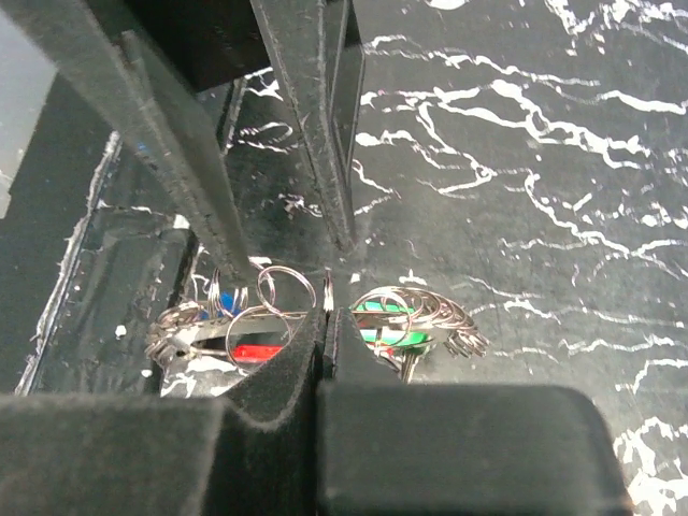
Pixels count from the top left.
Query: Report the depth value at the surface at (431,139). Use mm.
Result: 315
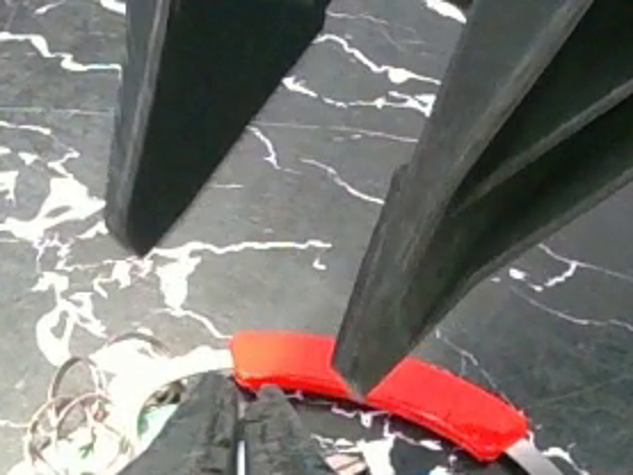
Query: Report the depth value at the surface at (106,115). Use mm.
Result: 344
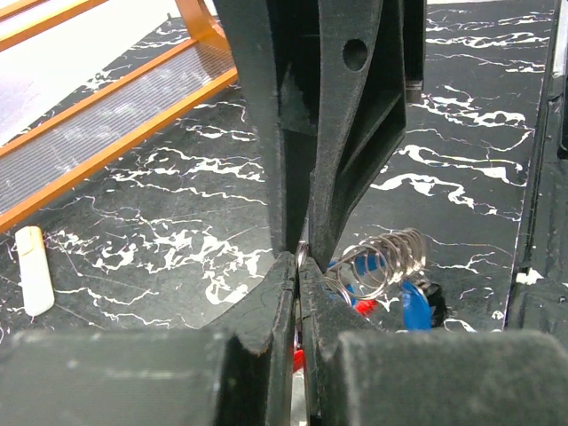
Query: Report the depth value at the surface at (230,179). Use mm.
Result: 404
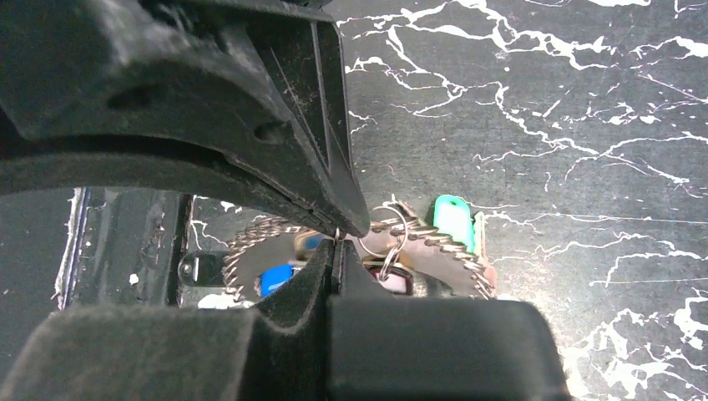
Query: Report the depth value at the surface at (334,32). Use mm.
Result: 123
